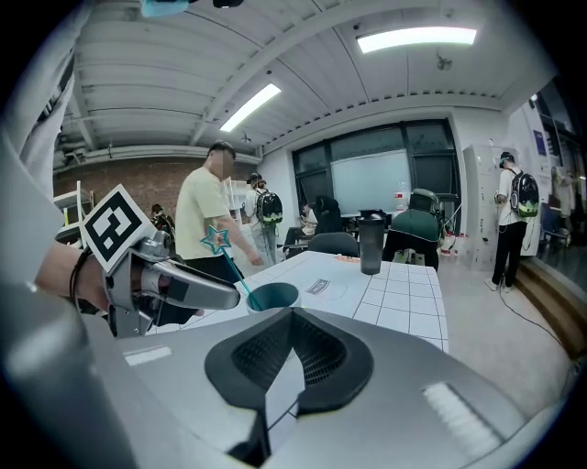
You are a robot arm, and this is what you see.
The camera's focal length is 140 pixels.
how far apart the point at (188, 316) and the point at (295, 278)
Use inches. 14.7 in
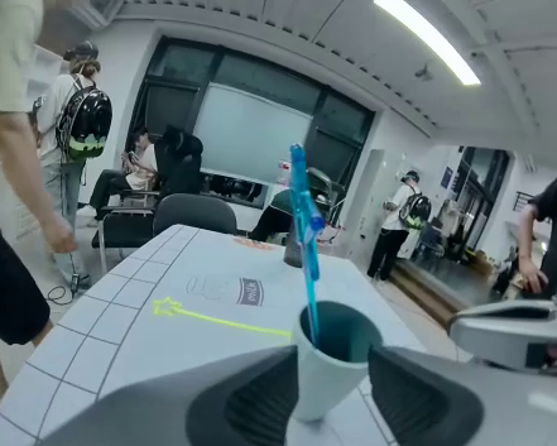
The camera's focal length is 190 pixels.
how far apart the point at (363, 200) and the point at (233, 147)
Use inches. 84.6 in
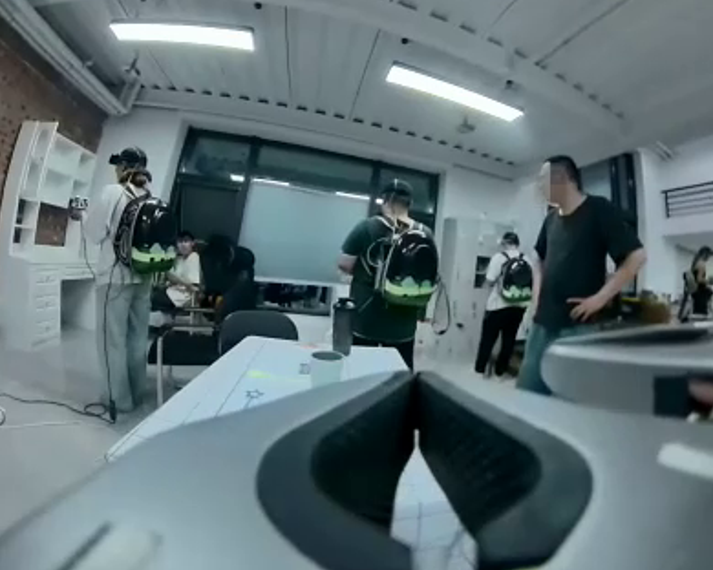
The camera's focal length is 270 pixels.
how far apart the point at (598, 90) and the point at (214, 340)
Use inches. 149.2 in
